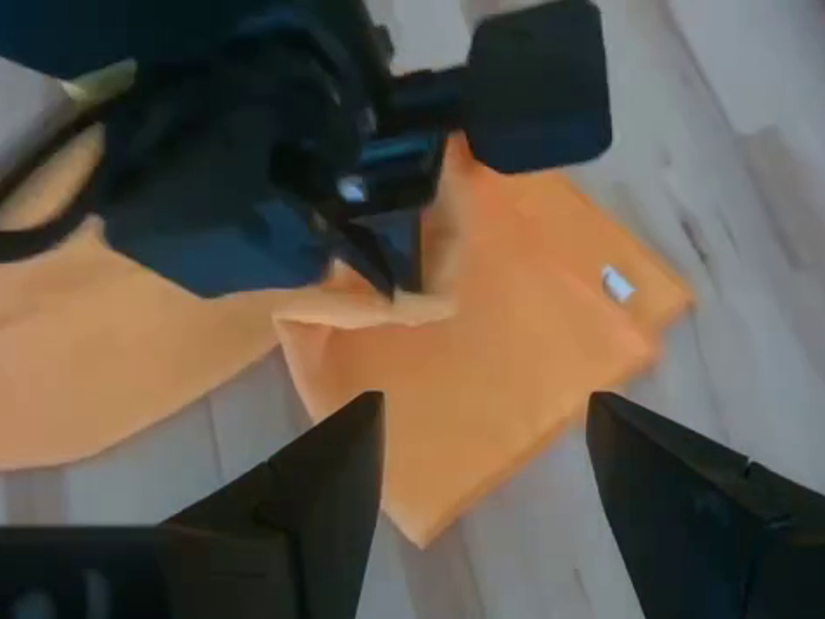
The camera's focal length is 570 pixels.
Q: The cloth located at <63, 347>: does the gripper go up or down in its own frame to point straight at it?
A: down
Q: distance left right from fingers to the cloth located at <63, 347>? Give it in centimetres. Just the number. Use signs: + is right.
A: -22.6
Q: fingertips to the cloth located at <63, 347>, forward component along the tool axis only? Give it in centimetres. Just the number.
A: 20.0
